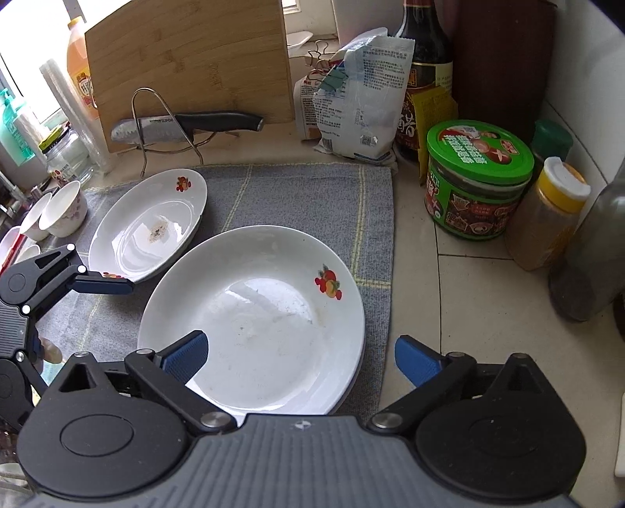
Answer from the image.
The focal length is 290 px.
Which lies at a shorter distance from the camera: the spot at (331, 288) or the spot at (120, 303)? the spot at (331, 288)
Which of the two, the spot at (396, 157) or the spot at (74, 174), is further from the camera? the spot at (74, 174)
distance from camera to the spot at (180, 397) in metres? approx. 0.063 m
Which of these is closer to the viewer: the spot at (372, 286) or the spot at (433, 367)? the spot at (433, 367)
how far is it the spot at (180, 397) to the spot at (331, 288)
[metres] approx. 0.168 m
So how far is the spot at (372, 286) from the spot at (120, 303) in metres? approx. 0.276 m
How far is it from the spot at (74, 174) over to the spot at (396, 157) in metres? approx. 0.657 m
